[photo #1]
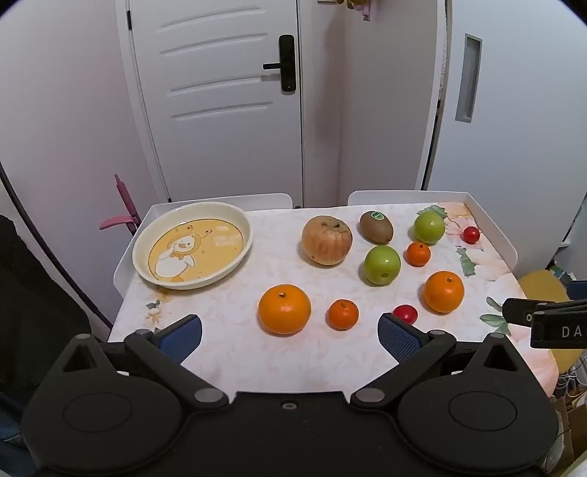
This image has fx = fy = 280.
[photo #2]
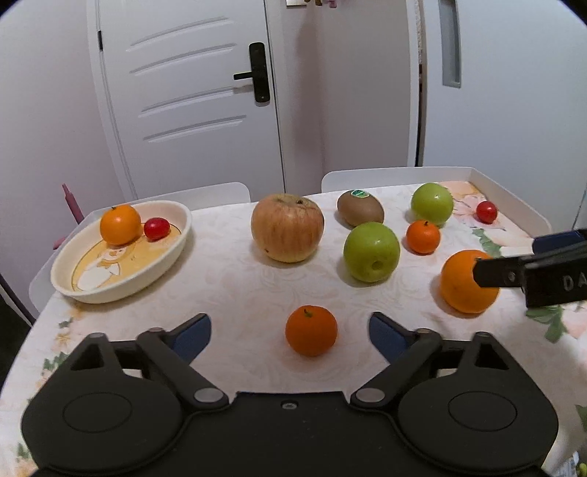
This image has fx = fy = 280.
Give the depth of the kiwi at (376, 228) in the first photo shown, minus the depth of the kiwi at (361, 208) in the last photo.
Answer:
12.0 centimetres
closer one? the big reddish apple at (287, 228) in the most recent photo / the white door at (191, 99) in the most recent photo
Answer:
The big reddish apple
